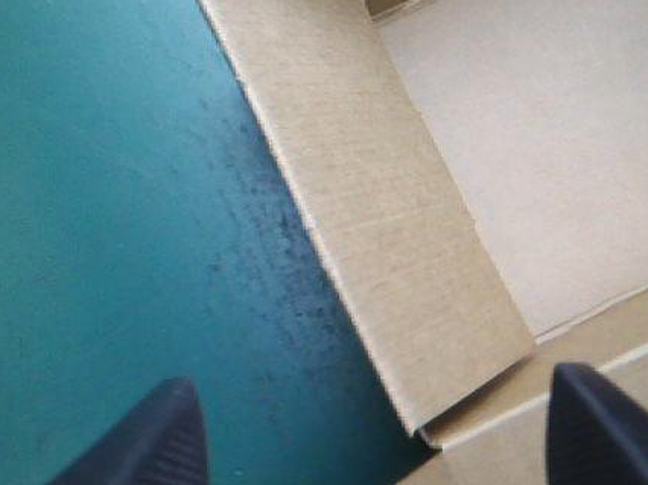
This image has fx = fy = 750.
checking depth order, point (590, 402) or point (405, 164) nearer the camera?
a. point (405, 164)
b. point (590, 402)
b. point (590, 402)
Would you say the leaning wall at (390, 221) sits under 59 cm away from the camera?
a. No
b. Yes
b. Yes
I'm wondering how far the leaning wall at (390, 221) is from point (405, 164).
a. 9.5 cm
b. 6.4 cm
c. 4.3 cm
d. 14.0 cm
c. 4.3 cm
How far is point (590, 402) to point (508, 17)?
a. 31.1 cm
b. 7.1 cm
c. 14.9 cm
a. 31.1 cm
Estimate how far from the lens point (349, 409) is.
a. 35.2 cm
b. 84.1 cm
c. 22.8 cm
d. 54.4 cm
a. 35.2 cm
